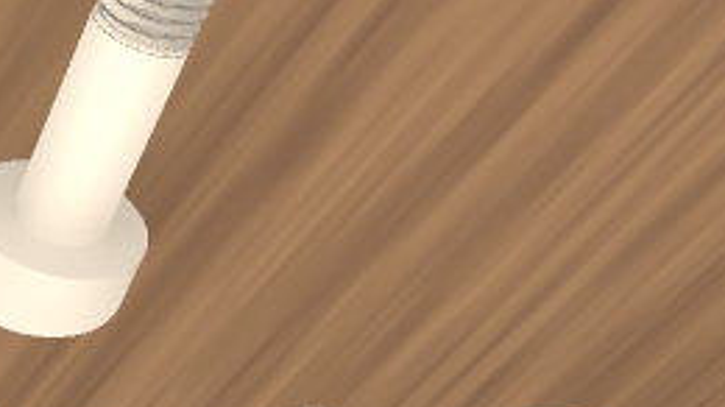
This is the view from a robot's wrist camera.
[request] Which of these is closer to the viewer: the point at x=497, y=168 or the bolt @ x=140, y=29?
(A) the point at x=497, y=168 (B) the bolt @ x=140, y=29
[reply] (B)
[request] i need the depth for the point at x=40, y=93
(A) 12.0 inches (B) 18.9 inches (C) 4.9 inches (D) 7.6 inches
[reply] (C)
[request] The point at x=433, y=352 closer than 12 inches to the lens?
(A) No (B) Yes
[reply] (B)
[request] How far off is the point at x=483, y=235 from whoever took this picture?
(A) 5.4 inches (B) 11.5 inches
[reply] (A)
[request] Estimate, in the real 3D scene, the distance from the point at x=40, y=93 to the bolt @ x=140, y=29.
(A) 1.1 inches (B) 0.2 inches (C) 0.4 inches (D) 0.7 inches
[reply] (A)
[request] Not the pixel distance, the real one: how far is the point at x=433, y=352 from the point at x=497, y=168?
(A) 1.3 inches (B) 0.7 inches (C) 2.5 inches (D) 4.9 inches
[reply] (A)
